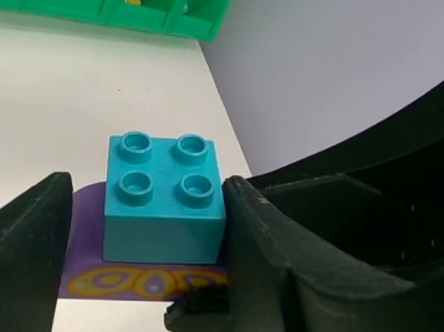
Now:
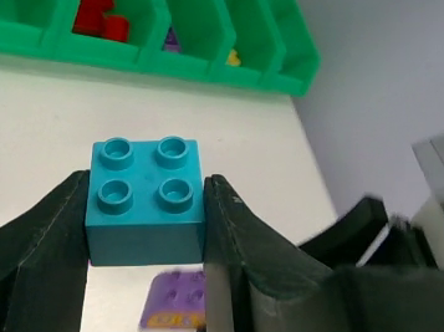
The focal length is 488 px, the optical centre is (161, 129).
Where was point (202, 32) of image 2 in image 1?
out of view
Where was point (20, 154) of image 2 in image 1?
out of view
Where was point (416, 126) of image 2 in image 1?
[327, 68]
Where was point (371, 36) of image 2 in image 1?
out of view
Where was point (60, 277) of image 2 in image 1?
on the gripper
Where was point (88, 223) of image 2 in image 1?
on the gripper
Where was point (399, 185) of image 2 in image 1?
[311, 131]
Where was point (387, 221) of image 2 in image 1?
moved
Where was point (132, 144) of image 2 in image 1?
moved
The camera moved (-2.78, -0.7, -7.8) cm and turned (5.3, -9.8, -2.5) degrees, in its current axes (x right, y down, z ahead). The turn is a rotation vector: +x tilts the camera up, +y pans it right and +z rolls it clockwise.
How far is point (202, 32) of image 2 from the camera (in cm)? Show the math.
Match in image 1: out of view, so can't triangulate
Depth by eye ≈ 63.4 cm
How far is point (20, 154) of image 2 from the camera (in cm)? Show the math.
Match in image 1: out of view, so can't triangulate
Depth by eye ≈ 43.1 cm
